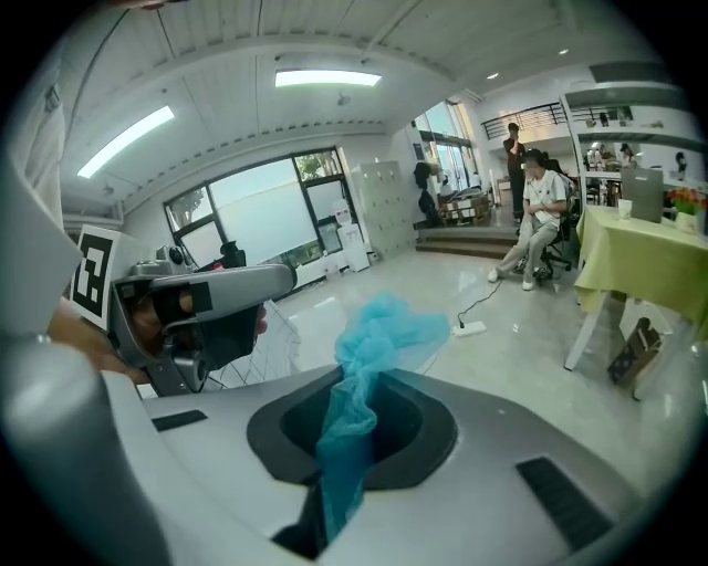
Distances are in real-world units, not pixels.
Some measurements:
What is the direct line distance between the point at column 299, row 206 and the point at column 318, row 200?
Around 15.5 inches.
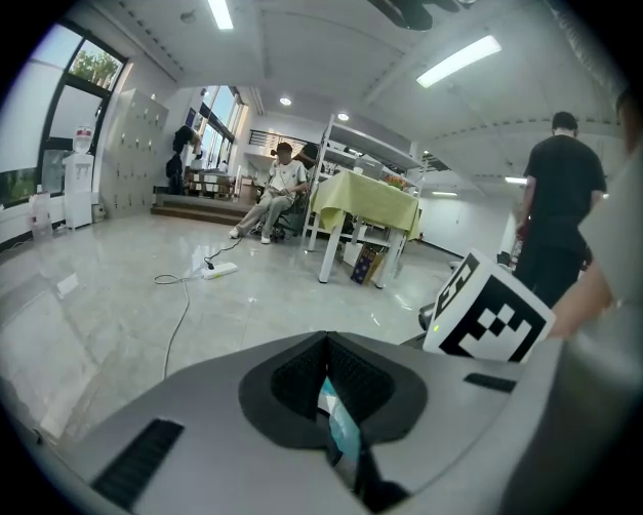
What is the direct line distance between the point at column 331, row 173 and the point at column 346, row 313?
Around 83.5 inches.
